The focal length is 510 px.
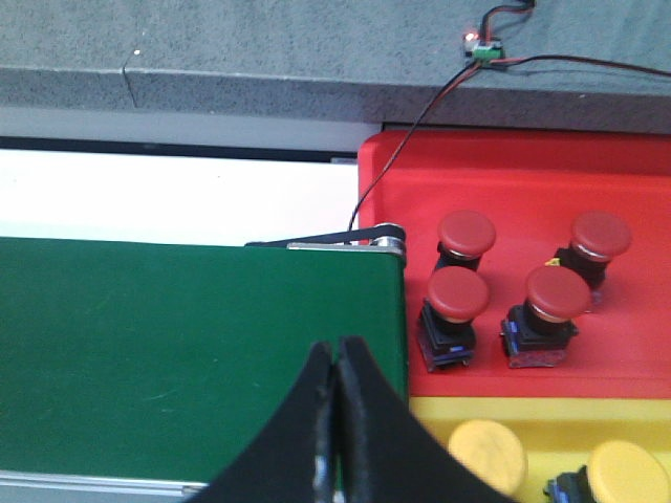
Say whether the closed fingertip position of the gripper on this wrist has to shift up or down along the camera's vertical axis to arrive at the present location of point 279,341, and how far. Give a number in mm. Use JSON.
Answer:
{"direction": "down", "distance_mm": 27}

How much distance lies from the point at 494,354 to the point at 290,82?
267 millimetres

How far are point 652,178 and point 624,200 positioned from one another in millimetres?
44

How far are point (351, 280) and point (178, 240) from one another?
7.17 inches

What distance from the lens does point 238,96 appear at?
1.454 ft

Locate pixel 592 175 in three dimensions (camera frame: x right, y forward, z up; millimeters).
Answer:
(243, 484, 59)

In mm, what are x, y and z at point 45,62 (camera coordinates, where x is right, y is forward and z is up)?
(-241, 438, 149)

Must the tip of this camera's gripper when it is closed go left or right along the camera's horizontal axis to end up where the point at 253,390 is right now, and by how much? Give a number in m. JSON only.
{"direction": "left", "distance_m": 0.046}

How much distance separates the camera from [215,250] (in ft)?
1.11

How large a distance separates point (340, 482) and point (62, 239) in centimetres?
30.4

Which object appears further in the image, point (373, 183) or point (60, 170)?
point (60, 170)

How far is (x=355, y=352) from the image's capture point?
0.338 ft

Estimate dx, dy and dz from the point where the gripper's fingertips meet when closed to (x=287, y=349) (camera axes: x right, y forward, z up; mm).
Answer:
(-28, 179, -31)

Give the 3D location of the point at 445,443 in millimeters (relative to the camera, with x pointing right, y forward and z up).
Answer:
(67, 307, -121)

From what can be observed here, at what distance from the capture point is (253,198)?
471 mm

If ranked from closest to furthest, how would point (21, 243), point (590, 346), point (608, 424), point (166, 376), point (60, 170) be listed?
point (166, 376)
point (608, 424)
point (21, 243)
point (590, 346)
point (60, 170)

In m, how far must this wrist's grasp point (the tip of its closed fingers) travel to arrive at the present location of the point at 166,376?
0.20

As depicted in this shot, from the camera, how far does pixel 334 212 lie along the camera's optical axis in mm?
460

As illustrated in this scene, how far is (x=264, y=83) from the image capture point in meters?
0.43

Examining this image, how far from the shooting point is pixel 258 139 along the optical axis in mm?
498

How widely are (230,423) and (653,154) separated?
43.2cm

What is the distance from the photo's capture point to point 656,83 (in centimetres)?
42.2

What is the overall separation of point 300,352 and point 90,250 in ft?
0.52

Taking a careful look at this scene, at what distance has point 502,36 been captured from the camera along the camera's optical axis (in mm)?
471

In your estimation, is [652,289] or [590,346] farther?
[652,289]

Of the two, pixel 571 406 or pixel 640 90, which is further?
pixel 640 90

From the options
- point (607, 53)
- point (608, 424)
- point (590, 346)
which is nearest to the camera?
point (608, 424)
